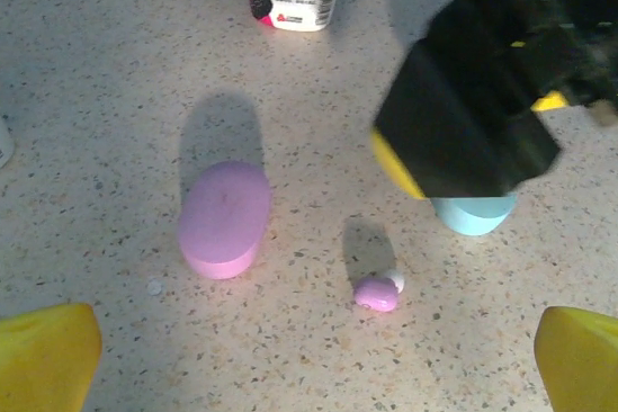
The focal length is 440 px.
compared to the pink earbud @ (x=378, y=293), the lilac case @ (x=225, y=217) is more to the left in this shot.
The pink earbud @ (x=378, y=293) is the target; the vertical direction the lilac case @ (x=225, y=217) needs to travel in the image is down.
